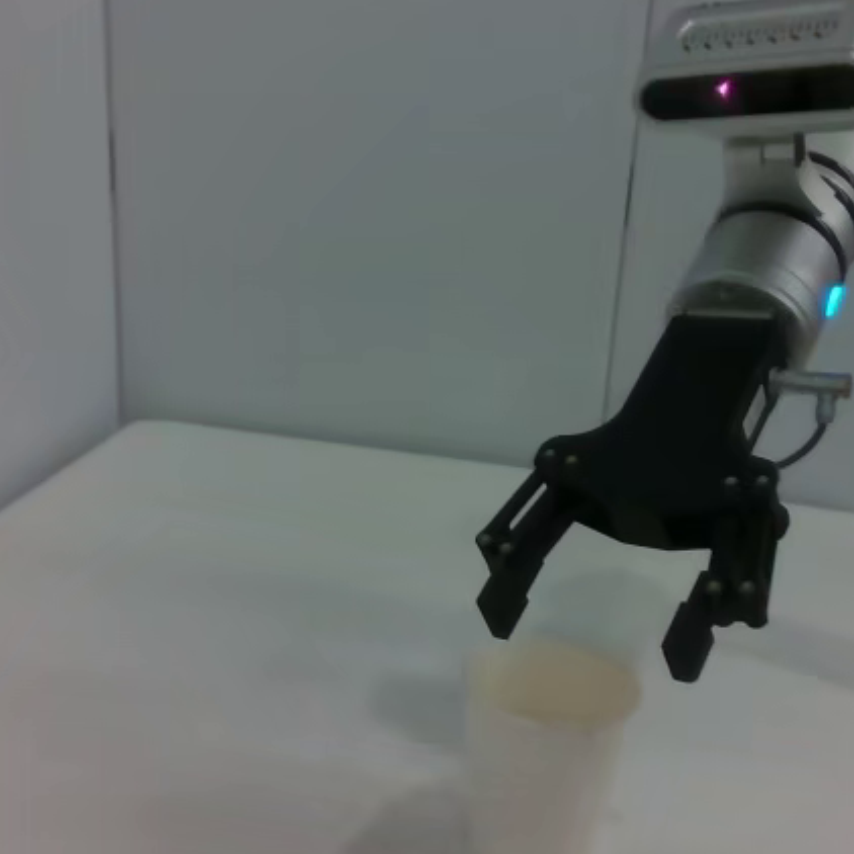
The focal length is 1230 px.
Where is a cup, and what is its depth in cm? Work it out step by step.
Pixel: (525, 792)
Opposite edges: (468, 761), (614, 761)
Apparent size = 614 - 468 = 146 px
True size ≈ 5.6 cm
Distance = focal length · true size / apparent size = 1230 · 5.6 / 146 = 47.2 cm
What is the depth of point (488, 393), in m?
0.898
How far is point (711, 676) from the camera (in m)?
0.654
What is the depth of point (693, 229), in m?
0.832
